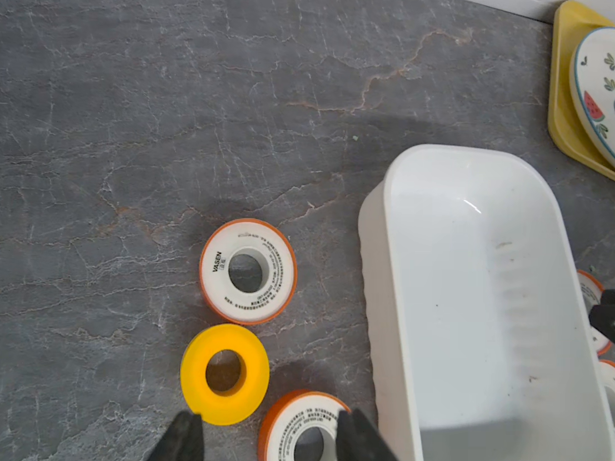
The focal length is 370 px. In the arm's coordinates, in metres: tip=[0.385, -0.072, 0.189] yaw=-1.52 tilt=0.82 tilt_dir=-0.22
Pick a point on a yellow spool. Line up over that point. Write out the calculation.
Yellow spool: pixel (224, 374)
Where the gripper would land: (202, 377)
Error right in the picture ≈ 0.018 m
Error up in the picture ≈ 0.001 m
Picture right, in the arm's axes = (cos(yaw), sin(yaw)) = (cos(-1.52), sin(-1.52)) = (0.051, -0.999)
Picture up, in the arm's axes = (-sin(yaw), cos(yaw)) = (0.999, 0.051)
Move = error right · picture right + error up · picture up = 0.018 · (0.051, -0.999) + 0.001 · (0.999, 0.051) = (0.002, -0.018) m
Target = tip + move = (0.385, -0.072) + (0.002, -0.018) = (0.387, -0.090) m
Distance to move = √(0.002² + (-0.018)²) = 0.018 m
Lined up already (within 0.02 m)? 0.018 < 0.02, so yes
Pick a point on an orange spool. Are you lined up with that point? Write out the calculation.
Orange spool: pixel (305, 455)
Where the gripper would land: (202, 377)
Error right in the picture ≈ 0.078 m
Error up in the picture ≈ -0.052 m
Picture right, in the arm's axes = (cos(yaw), sin(yaw)) = (cos(-1.52), sin(-1.52)) = (0.051, -0.999)
Picture up, in the arm's axes = (-sin(yaw), cos(yaw)) = (0.999, 0.051)
Move = error right · picture right + error up · picture up = 0.078 · (0.051, -0.999) + (-0.052) · (0.999, 0.051) = (-0.048, -0.081) m
Target = tip + move = (0.385, -0.072) + (-0.048, -0.081) = (0.337, -0.153) m
Distance to move = √((-0.048)² + (-0.081)²) = 0.094 m
Lined up (within 0.02 m)? 0.094 ≥ 0.02, so no
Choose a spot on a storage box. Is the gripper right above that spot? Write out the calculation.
Storage box: pixel (489, 311)
Where the gripper would land: (202, 377)
Error right in the picture ≈ 0.253 m
Error up in the picture ≈ 0.044 m
Picture right, in the arm's axes = (cos(yaw), sin(yaw)) = (cos(-1.52), sin(-1.52)) = (0.051, -0.999)
Picture up, in the arm's axes = (-sin(yaw), cos(yaw)) = (0.999, 0.051)
Move = error right · picture right + error up · picture up = 0.253 · (0.051, -0.999) + 0.044 · (0.999, 0.051) = (0.057, -0.251) m
Target = tip + move = (0.385, -0.072) + (0.057, -0.251) = (0.442, -0.323) m
Distance to move = √(0.057² + (-0.251)²) = 0.257 m
Lined up (within 0.02 m)? 0.257 ≥ 0.02, so no
